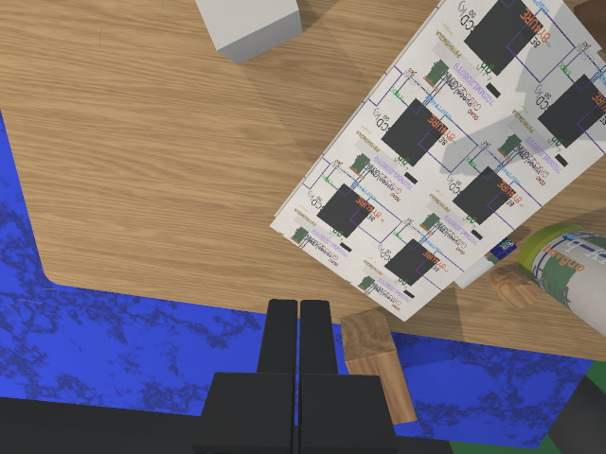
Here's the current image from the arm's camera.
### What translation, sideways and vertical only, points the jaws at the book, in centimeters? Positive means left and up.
-9.5, 5.8

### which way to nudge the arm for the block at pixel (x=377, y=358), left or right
right

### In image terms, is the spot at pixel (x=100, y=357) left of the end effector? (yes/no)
Yes

